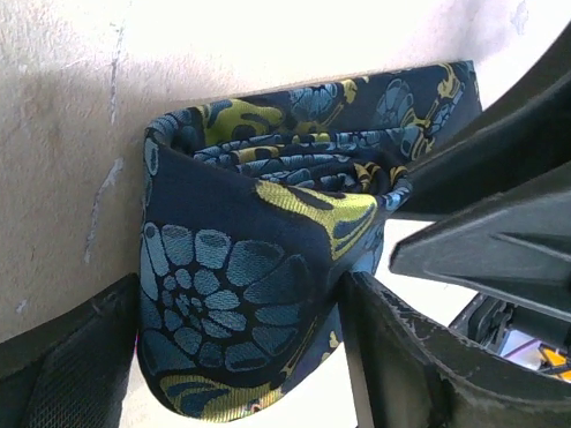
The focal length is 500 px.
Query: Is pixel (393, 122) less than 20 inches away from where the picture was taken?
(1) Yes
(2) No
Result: (1)
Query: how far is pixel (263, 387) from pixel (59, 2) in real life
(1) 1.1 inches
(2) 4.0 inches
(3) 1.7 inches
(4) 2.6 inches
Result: (2)
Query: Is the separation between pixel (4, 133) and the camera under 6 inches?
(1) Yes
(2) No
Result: (1)
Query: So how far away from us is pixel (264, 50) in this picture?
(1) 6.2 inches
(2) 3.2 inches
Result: (1)
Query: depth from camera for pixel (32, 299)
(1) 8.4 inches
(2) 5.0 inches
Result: (2)
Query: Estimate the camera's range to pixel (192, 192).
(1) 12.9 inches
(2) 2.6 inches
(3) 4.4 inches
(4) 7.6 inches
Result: (3)
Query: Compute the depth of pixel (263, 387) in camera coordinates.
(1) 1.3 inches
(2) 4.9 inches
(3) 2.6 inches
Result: (2)
